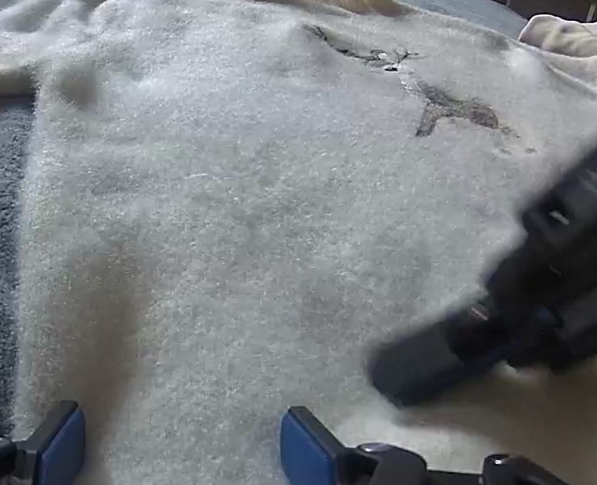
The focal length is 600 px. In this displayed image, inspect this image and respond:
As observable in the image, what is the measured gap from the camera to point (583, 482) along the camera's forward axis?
0.557ft

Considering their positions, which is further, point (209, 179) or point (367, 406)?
point (209, 179)

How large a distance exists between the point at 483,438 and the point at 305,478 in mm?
79

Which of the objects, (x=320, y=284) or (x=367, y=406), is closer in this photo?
(x=367, y=406)

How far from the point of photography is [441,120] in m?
0.360

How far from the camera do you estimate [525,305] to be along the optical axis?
0.162m

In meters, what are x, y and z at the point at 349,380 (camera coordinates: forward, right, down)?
(0.183, 0.017, 0.043)

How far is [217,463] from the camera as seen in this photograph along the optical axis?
14.8 cm

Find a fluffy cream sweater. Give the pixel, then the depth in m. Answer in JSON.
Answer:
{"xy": [257, 179], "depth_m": 0.259}

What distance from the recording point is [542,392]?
0.198m

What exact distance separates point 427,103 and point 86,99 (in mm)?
215

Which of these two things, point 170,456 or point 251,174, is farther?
point 251,174

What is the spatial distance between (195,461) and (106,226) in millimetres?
98

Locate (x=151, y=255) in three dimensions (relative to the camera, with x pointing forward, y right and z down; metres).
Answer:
(0.205, -0.051, 0.004)

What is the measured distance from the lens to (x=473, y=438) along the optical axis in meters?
0.176

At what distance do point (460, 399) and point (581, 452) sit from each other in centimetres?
5.0

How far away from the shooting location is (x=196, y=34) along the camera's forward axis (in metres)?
0.395

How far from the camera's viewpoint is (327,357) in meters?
0.188
